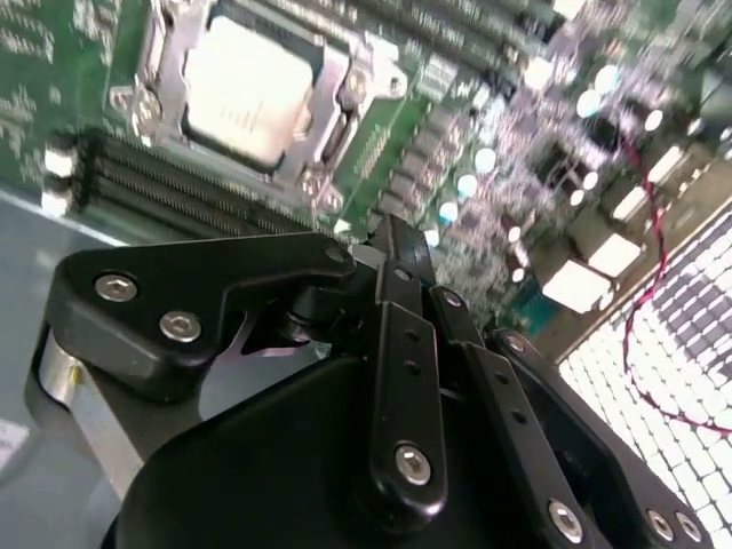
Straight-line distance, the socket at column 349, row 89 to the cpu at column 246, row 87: 4 centimetres.
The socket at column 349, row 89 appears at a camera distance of 17 centimetres.
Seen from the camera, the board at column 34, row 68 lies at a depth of 18 centimetres.
